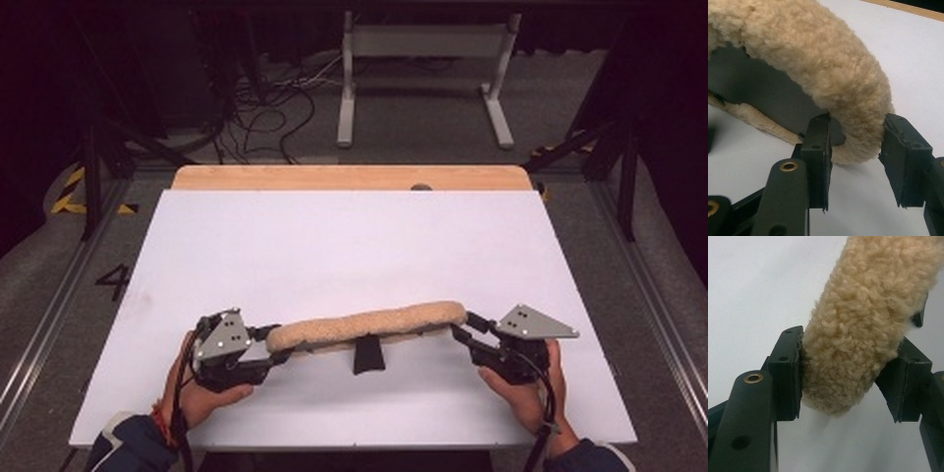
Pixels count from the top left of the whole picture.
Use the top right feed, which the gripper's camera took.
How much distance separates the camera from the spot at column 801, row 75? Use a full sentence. From the lens, the spot at column 801, row 75 is about 8.1 centimeters away.
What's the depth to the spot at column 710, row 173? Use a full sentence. The estimated depth of the spot at column 710, row 173 from the camera is 16.7 centimeters.
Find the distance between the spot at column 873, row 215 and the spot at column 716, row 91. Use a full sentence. A string stretched from the spot at column 873, row 215 to the spot at column 716, row 91 would measure 17.0 centimeters.
